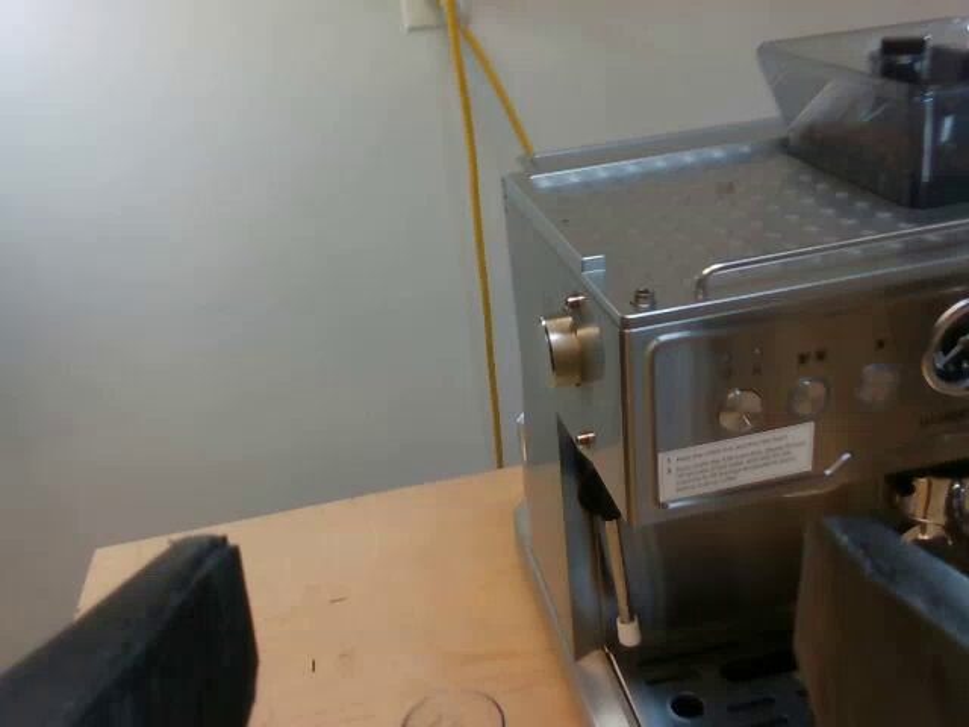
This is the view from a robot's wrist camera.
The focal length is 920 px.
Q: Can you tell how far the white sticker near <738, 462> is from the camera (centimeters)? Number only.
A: 38.5
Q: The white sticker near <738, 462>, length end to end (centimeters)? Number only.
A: 6.9
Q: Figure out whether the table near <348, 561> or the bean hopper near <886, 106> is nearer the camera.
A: bean hopper
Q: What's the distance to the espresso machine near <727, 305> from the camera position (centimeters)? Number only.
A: 35.0
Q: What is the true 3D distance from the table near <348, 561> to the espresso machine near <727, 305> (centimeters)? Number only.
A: 49.2
